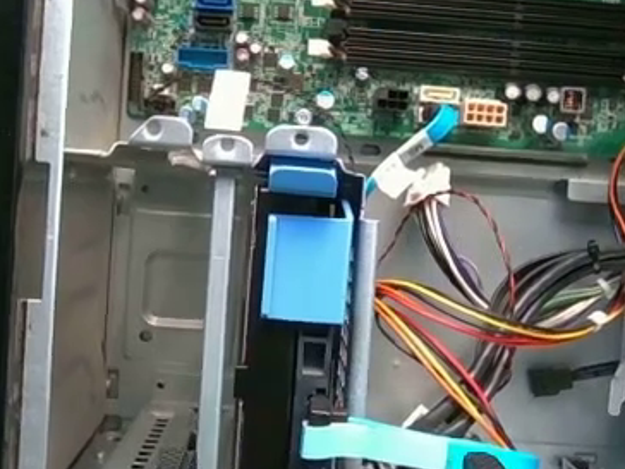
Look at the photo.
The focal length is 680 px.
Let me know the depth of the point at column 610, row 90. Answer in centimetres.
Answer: Approx. 30.9 centimetres
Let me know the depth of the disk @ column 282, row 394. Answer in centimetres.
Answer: Approx. 17.3 centimetres
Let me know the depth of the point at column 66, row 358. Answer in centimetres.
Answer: Approx. 24.3 centimetres
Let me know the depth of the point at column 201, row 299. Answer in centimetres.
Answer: Approx. 32.2 centimetres
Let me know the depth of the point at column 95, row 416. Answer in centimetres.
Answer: Approx. 28.4 centimetres
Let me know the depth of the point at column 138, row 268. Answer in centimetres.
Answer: Approx. 31.9 centimetres
